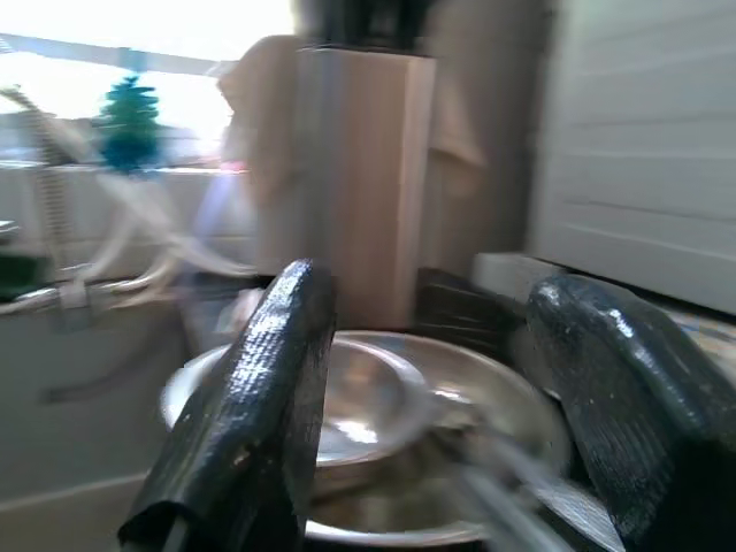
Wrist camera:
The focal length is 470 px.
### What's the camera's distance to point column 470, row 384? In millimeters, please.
Roughly 275 millimeters from the viewpoint.

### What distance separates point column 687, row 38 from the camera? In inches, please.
I'd say 16.5 inches.

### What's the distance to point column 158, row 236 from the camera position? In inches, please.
It's roughly 17.8 inches from the lens.

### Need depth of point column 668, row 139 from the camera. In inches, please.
Close to 17.1 inches.

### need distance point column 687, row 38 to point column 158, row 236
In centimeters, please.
It's about 52.1 centimeters.

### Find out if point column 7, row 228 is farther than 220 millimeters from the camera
Yes

